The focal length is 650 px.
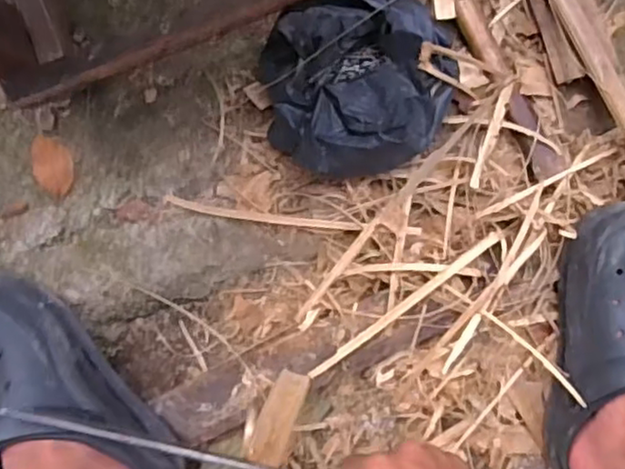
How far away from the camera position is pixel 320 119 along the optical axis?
56.7cm

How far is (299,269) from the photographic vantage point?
66.6 centimetres

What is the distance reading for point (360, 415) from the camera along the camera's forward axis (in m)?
0.68

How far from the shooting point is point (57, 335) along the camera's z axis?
24.36 inches

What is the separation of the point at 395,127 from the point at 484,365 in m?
0.26

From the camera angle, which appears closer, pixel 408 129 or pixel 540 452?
pixel 408 129

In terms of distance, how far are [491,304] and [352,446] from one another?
0.21 meters

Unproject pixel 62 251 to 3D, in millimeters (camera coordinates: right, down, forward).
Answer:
(-240, 13, 669)

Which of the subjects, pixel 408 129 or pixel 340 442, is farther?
pixel 340 442

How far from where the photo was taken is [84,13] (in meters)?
0.66

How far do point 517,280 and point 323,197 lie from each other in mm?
196

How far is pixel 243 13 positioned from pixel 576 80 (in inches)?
12.29

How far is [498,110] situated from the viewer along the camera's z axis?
57.7 cm

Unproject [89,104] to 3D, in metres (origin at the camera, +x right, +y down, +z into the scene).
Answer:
(-0.219, -0.131, 0.668)

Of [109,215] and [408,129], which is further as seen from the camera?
[109,215]

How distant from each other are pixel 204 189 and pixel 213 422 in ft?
0.73

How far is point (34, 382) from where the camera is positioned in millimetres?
602

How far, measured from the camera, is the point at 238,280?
26.57 inches

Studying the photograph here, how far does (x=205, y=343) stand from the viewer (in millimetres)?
698

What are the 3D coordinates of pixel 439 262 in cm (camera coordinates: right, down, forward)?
(11.8, 2.4, 59.8)

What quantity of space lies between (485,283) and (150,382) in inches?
14.15
